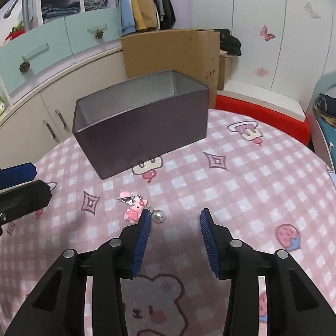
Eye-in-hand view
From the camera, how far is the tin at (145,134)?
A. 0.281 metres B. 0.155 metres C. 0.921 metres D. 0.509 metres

B.

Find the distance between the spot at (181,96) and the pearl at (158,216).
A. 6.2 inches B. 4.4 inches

B.

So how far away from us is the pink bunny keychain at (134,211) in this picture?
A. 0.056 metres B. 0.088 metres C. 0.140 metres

C.

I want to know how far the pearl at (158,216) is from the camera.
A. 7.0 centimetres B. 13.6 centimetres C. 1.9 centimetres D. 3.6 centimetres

B.

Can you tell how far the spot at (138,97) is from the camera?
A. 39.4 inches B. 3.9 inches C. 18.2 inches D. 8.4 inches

D.

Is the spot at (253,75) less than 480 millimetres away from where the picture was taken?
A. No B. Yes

A.

